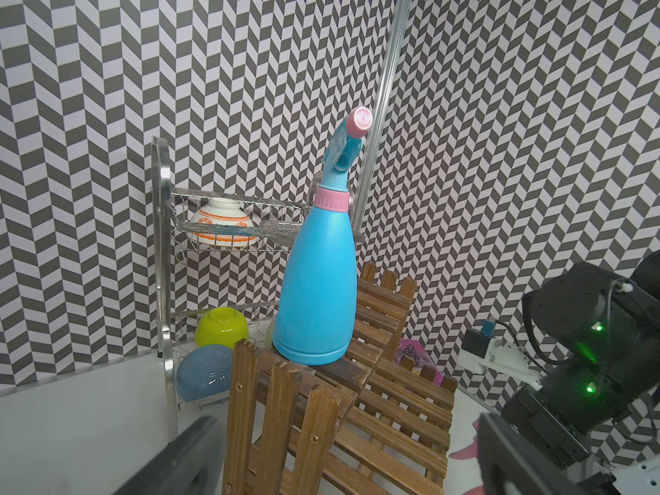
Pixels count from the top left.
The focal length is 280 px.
Roughly how far is the spot at (x=15, y=444) from the spot at (x=550, y=153) in the actual scene?
Answer: about 40.8 in
What depth does the camera see the spot at (x=326, y=312) at?
Answer: about 9.7 in
what depth is the spot at (x=7, y=128) at
Answer: about 15.0 in
Say the depth of the spot at (x=550, y=153).
Answer: about 23.4 in
Depth reading at the spot at (x=185, y=187)?
Answer: about 22.2 in
At what distance from the camera does the spot at (x=163, y=36) appear?
Answer: about 18.5 in
Which would the camera see as farther away: the spot at (x=618, y=65) or the spot at (x=15, y=444)?
Answer: the spot at (x=618, y=65)
